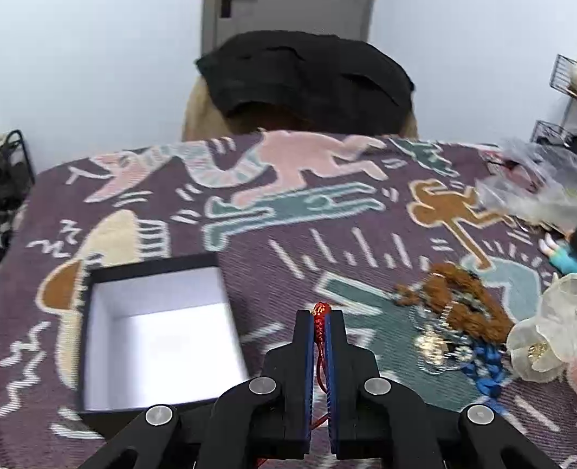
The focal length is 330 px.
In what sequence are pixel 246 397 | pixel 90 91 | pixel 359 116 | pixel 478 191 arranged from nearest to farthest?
pixel 246 397 → pixel 478 191 → pixel 359 116 → pixel 90 91

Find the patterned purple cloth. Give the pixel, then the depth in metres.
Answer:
[314,236], 0.356 metres

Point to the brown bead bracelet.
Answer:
(460, 301)

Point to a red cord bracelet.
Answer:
[321, 334]

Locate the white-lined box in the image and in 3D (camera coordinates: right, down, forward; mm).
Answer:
(157, 334), at (-106, 79, 245)

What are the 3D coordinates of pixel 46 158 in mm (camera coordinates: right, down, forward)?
(-1332, -409, 1440)

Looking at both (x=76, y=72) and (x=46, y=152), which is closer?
(x=76, y=72)

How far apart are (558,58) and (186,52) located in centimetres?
151.3

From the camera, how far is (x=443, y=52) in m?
1.087

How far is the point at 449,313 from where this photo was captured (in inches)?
9.27

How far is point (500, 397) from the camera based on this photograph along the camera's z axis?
0.678 ft

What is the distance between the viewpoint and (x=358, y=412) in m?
0.072

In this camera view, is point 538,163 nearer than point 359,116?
Yes

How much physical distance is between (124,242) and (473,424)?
348 mm

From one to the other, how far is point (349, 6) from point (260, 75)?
1.275 metres

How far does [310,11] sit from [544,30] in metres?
1.147

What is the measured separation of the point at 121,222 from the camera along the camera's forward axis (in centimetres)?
35.3

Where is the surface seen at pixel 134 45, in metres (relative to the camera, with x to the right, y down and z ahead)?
(-0.756, -0.889, 1.286)

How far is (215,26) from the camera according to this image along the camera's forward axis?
4.424 feet

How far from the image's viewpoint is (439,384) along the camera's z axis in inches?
8.75

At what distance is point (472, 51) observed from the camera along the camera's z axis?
0.939 metres
